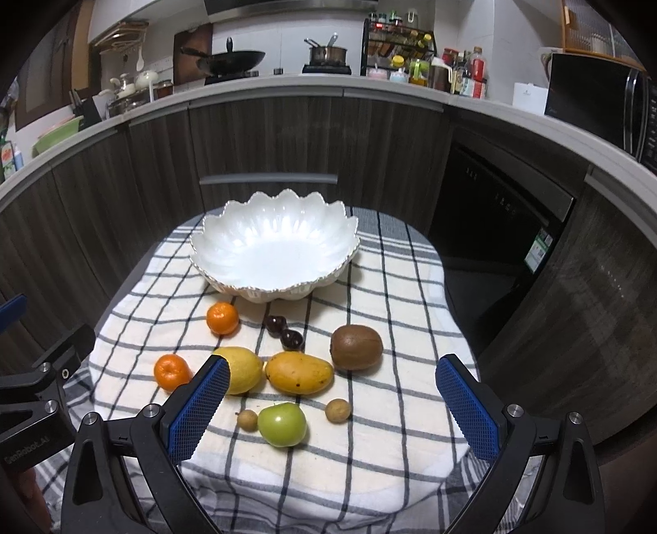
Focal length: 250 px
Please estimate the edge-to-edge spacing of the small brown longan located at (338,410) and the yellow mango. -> ~1.9 centimeters
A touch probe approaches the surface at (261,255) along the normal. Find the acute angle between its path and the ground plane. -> ~88°
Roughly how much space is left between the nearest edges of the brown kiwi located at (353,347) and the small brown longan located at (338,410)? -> ~3.9 centimeters
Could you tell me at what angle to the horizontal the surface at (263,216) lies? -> ~45°
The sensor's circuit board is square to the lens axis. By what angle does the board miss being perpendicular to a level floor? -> ~40°
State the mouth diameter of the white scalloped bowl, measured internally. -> ~27.1 centimeters
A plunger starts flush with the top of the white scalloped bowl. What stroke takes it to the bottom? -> ~6.2 centimeters
